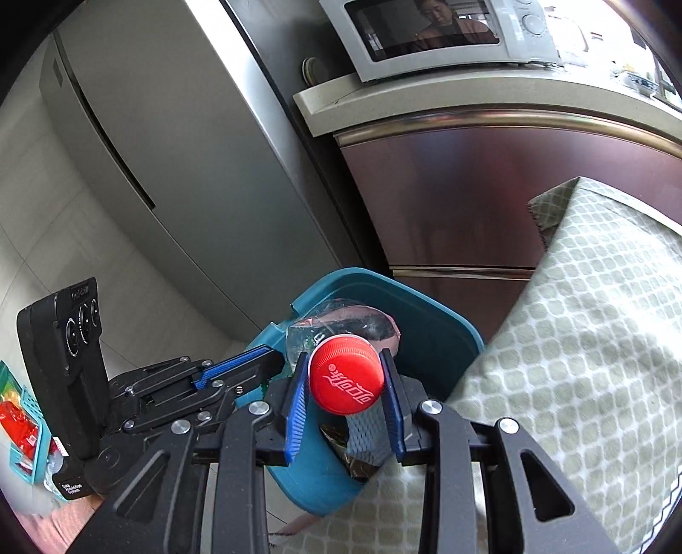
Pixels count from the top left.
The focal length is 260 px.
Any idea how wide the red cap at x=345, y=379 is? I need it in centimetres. Around 3 cm, I'd say.
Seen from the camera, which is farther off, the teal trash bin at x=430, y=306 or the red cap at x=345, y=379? The teal trash bin lies farther out.
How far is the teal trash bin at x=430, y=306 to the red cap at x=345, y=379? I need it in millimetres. Just about 133 mm.
